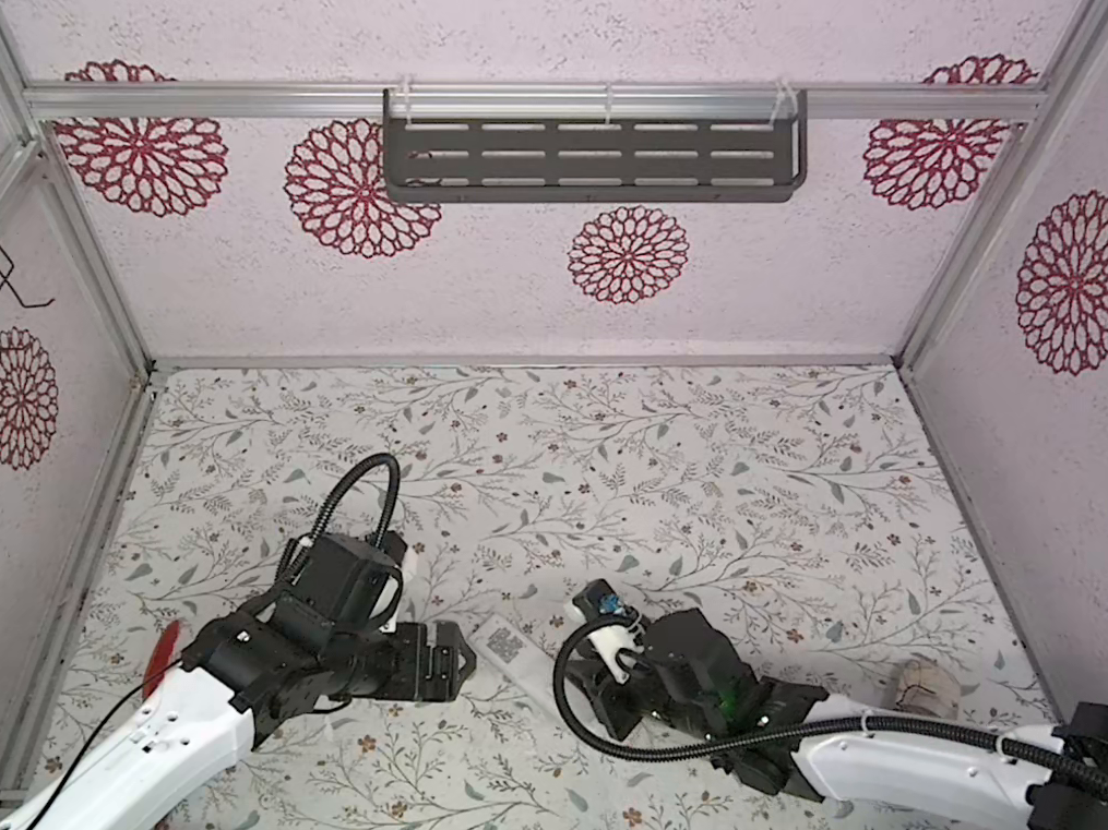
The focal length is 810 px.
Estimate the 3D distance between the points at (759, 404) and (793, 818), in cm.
57.8
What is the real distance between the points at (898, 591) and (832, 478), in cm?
17.9
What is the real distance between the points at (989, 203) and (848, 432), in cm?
34.2
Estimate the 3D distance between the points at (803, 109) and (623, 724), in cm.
70.4
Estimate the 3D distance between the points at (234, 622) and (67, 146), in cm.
73.3
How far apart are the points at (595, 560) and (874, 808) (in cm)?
39.4
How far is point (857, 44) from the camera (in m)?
0.921
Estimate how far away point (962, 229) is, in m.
1.097
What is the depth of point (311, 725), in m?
0.884
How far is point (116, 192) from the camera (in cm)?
105.1
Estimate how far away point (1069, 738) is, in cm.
47.6
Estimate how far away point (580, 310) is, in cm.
122.6
